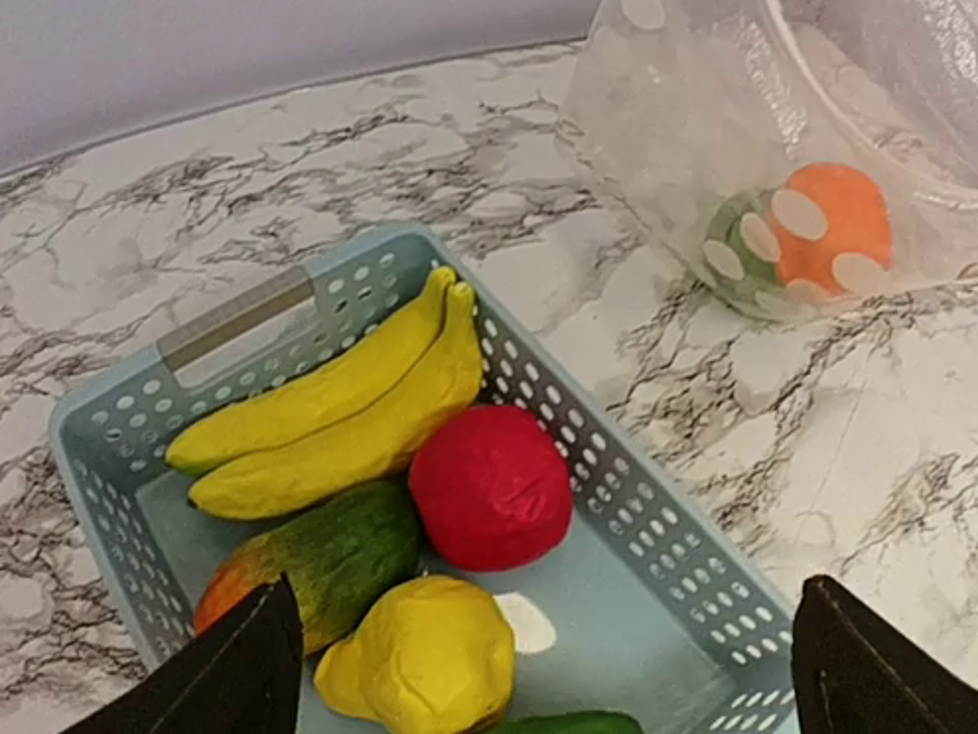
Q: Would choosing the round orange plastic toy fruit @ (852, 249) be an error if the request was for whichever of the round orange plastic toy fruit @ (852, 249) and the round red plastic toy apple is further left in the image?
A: yes
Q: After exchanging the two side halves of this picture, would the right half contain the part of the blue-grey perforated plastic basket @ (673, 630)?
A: no
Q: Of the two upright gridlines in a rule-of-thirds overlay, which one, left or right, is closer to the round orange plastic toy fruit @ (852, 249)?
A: right
